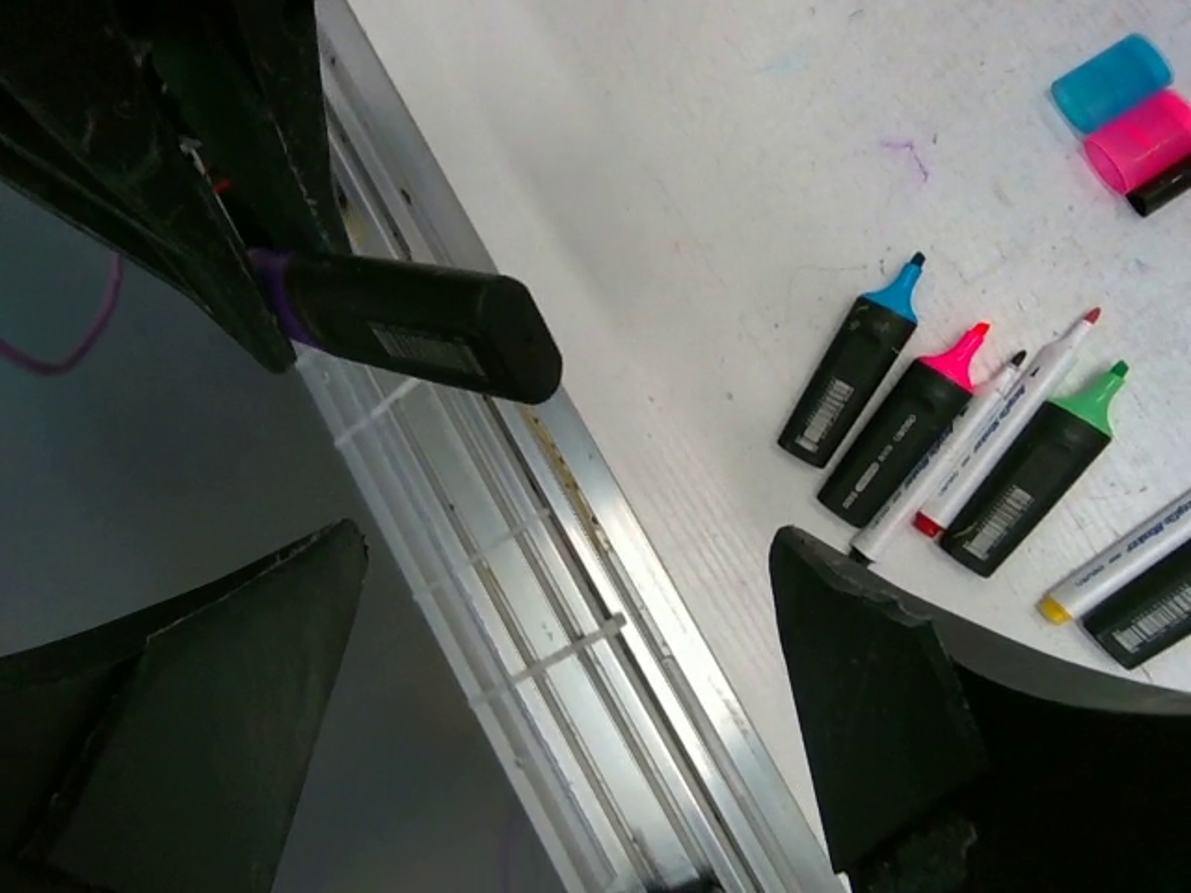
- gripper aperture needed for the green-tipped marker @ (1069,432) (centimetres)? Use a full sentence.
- Width-wise, the green-tipped marker @ (1069,432) comes in at 2.6 centimetres.
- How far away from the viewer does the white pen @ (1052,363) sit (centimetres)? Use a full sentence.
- In camera coordinates, the white pen @ (1052,363) has a depth of 29.0 centimetres.
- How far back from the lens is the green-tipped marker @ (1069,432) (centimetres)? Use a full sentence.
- The distance from the camera to the green-tipped marker @ (1069,432) is 28.2 centimetres.
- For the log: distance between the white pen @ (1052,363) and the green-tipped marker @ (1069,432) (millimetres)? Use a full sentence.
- As the crow flies, the white pen @ (1052,363) to the green-tipped marker @ (1069,432) is 29 millimetres.
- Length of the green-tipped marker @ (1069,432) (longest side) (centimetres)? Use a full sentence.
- The real-world length of the green-tipped marker @ (1069,432) comes to approximately 9.8 centimetres.
